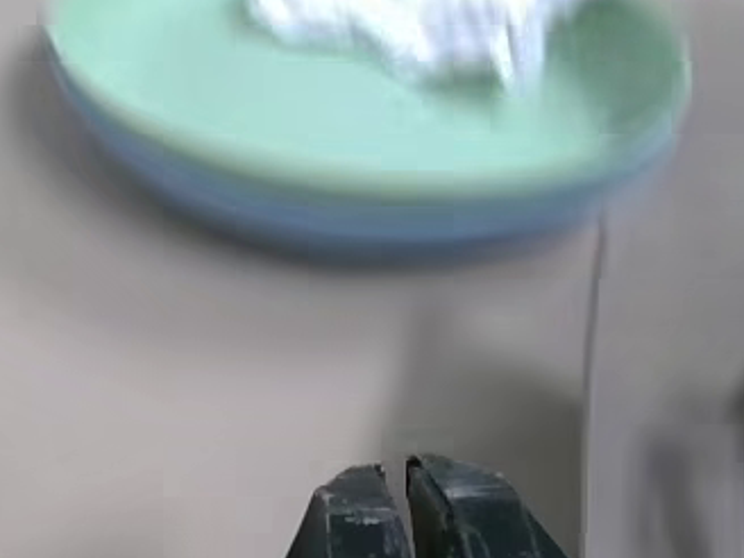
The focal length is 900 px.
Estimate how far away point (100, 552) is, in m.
0.168
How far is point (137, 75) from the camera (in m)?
0.266
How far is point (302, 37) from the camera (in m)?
0.290
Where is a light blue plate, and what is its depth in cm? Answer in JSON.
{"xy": [332, 221], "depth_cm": 20.3}
